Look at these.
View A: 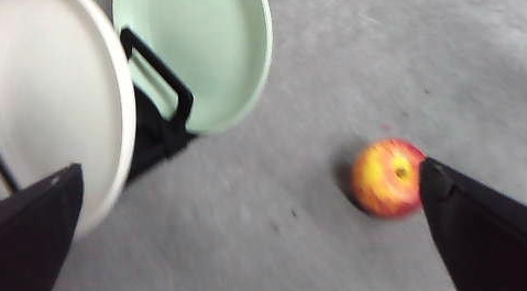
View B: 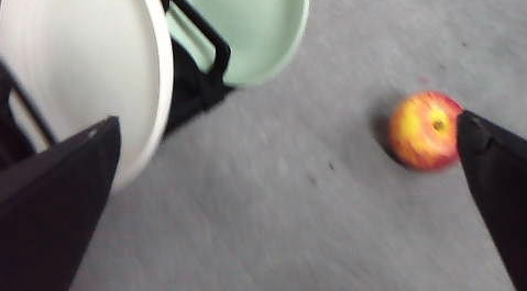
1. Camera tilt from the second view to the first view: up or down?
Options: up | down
up
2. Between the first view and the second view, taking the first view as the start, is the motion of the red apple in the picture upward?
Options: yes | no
yes
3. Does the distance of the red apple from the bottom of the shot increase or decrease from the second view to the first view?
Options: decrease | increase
decrease
